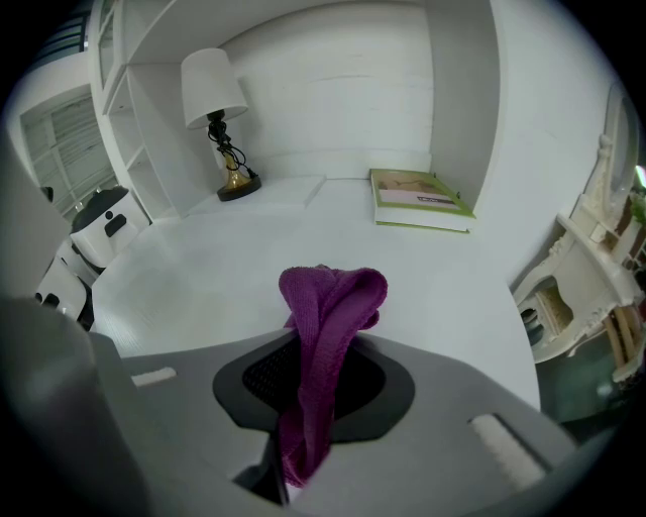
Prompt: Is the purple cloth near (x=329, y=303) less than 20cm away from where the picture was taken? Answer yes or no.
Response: yes

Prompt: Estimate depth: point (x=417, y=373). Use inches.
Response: It's roughly 2in from the lens.

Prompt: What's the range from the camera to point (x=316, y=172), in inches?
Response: Roughly 16in.

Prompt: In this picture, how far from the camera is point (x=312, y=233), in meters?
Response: 0.22m, roughly.

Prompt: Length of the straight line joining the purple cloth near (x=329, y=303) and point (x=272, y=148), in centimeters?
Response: I'd say 50cm.

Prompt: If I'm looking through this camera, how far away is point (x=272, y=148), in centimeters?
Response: The depth is 41cm.

